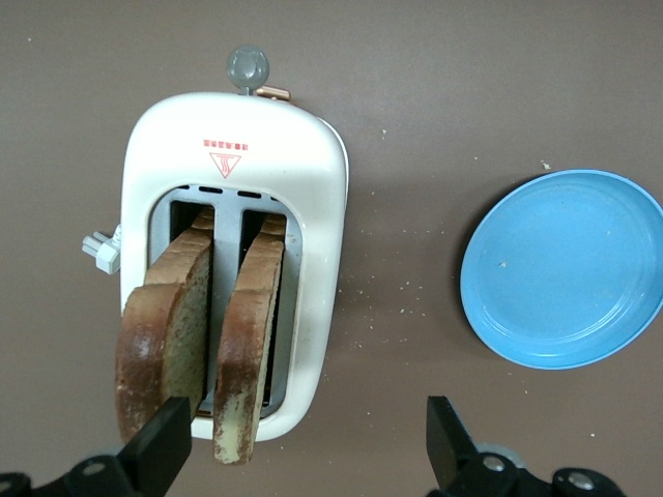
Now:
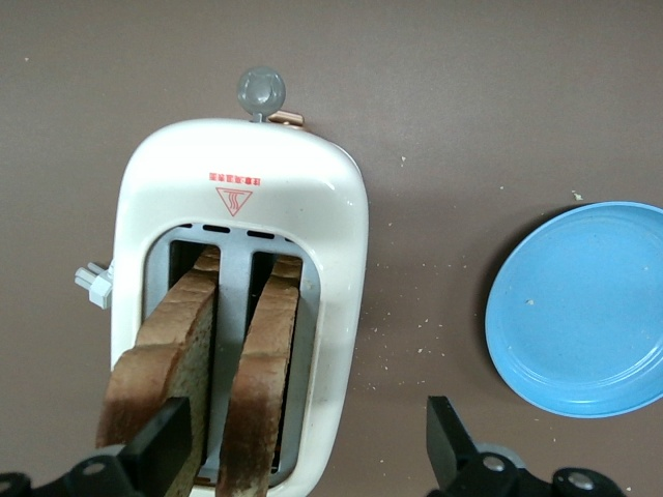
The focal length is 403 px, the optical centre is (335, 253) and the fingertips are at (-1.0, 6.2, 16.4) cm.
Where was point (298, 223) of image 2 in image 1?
[282, 183]
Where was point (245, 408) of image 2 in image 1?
[236, 328]
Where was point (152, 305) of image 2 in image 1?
[157, 256]
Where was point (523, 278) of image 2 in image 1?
[496, 242]
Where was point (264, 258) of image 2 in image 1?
[253, 216]
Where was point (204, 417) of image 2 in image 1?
[204, 357]
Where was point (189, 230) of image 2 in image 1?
[186, 191]
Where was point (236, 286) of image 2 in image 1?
[229, 240]
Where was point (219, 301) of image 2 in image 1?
[214, 254]
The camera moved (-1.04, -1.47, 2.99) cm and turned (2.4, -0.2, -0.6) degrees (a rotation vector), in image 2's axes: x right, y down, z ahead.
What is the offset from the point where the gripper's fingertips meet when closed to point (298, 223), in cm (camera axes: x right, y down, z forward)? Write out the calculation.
In image 1: (282, 183)
Lens distortion: small
With the camera's turn undone = (282, 183) rotated by (-2.4, 0.2, 0.6) degrees = (284, 200)
Disparity in y = 200 − 223 = -23 px
Pixels from centre = 200 − 253 = -53 px
Depth = (focal length × move down − pixels from centre × move ahead) / disparity = (403 × (-1.47) − (-53) × 2.99) / (-23) = (-592.41 − (-158.47)) / (-23) = -433.94 / (-23) = 18.9 cm
Right of the camera = (x − centre x) × depth / focal length = (298 − 335) × 18.9 / 403 = -1.7 cm
Down from the camera = (y − centre y) × depth / focal length = (223 − 253) × 18.9 / 403 = -1.4 cm
From the fingertips = (right, down, depth) − fingertips = (-1.7, -1.4, 18.9) − (-1.0, 6.2, 16.4) = (-0.7, -7.6, 2.5) cm
Between the fingers? no
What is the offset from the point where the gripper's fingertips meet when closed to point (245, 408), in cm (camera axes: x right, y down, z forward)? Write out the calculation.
In image 1: (236, 328)
Lens distortion: small
With the camera's turn undone = (236, 328) rotated by (-2.4, 0.2, 0.6) degrees = (236, 344)
Disparity in y = 344 − 408 = -64 px
Pixels from centre = 344 − 253 = 91 px
Depth = (focal length × move down − pixels from centre × move ahead) / disparity = (403 × (-1.47) − 91 × 2.99) / (-64) = (-592.41 − 272.09) / (-64) = -864.5 / (-64) = 13.5 cm
Right of the camera = (x − centre x) × depth / focal length = (245 − 335) × 13.5 / 403 = -3.0 cm
Down from the camera = (y − centre y) × depth / focal length = (408 − 253) × 13.5 / 403 = 5.2 cm
From the fingertips = (right, down, depth) − fingertips = (-3.0, 5.2, 13.5) − (-1.0, 6.2, 16.4) = (-2.0, -1.0, -2.9) cm
Between the fingers? maybe
